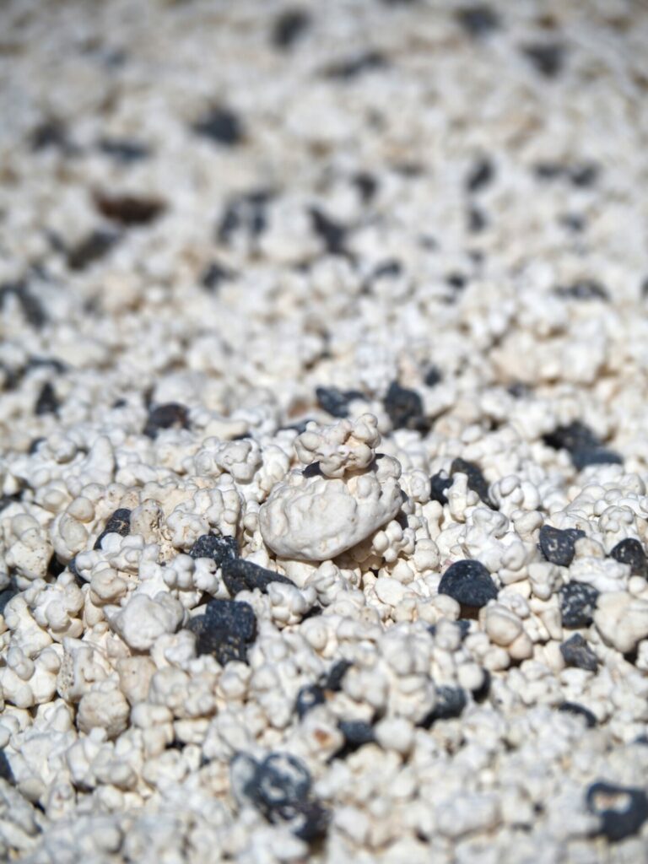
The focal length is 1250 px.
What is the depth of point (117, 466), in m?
0.406
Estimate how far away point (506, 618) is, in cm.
34.5
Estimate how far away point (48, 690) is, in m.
0.365
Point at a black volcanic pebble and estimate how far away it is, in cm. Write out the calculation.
Location: (249, 576)
Opposite edges: (222, 572), (294, 582)
Span in the image = √((294 - 222)² + (582 - 572)²) = 73 px
Actual span ≈ 2.1 cm
Depth = focal length × actual span / span in the image = 1250 × 2.1 / 73 = 36.0 cm
